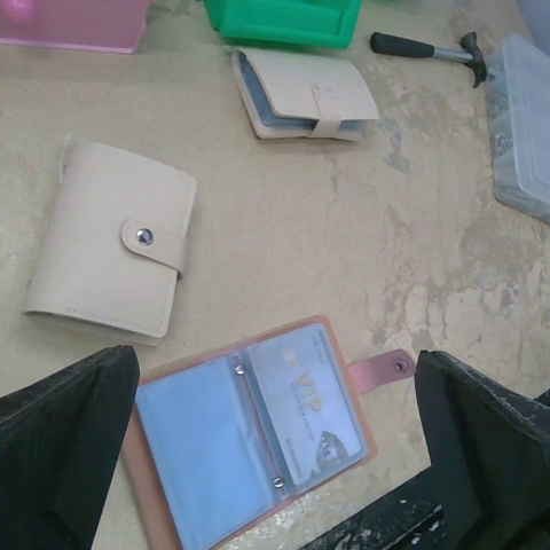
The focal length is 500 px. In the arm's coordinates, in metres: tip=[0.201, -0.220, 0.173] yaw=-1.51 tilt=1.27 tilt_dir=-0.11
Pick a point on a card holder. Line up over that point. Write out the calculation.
Card holder: at (198, 460)
Going straight down, the gripper lands at: (148, 411)
Offset right in the image ≈ 0.033 m
Offset up in the image ≈ -0.024 m
Image right, in the arm's axes = (cos(yaw), sin(yaw)) = (cos(-1.51), sin(-1.51)) = (0.061, -0.998)
Image up, in the arm's axes = (-sin(yaw), cos(yaw)) = (0.998, 0.061)
Move = offset right × image right + offset up × image up = 0.033 × (0.061, -0.998) + (-0.024) × (0.998, 0.061) = (-0.022, -0.034) m
New position = tip + move = (0.201, -0.220) + (-0.022, -0.034) = (0.179, -0.254) m
Distance to move = √((-0.022)² + (-0.034)²) = 0.040 m
Lined up to begin with (within 0.02 m)? 0.040 ≥ 0.02, so no
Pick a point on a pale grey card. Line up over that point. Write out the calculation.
Pale grey card: at (313, 406)
Going straight down, the gripper lands at: (148, 411)
Offset right in the image ≈ 0.105 m
Offset up in the image ≈ 0.011 m
Image right, in the arm's axes = (cos(yaw), sin(yaw)) = (cos(-1.51), sin(-1.51)) = (0.061, -0.998)
Image up, in the arm's axes = (-sin(yaw), cos(yaw)) = (0.998, 0.061)
Move = offset right × image right + offset up × image up = 0.105 × (0.061, -0.998) + 0.011 × (0.998, 0.061) = (0.017, -0.104) m
New position = tip + move = (0.201, -0.220) + (0.017, -0.104) = (0.218, -0.324) m
Distance to move = √(0.017² + (-0.104)²) = 0.105 m
Lined up to begin with (within 0.02 m)? 0.105 ≥ 0.02, so no
